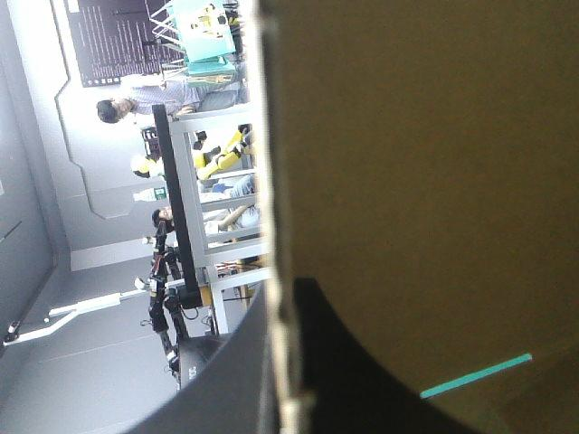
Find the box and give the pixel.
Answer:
(425, 181)

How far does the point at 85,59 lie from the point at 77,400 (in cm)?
351.9

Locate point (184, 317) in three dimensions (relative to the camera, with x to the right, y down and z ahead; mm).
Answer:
(-475, 576, 2098)

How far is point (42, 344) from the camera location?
4181 mm

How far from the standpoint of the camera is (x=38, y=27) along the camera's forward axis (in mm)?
4821

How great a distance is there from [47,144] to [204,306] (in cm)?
406.7

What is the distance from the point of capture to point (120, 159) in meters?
5.471

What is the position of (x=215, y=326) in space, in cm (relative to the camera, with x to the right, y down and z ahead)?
(-33.5, 63.3, 214.6)

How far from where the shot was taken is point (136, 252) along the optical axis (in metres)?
5.717

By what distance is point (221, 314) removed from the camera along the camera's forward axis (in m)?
2.113

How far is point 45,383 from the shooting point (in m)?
3.741

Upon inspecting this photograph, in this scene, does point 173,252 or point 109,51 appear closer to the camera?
point 173,252

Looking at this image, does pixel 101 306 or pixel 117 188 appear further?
pixel 117 188

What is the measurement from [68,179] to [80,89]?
1.077 meters

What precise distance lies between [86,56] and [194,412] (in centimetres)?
566.5

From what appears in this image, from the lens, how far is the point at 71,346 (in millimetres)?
4171

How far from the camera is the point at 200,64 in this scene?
10.519ft

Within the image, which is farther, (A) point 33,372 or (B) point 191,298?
(A) point 33,372
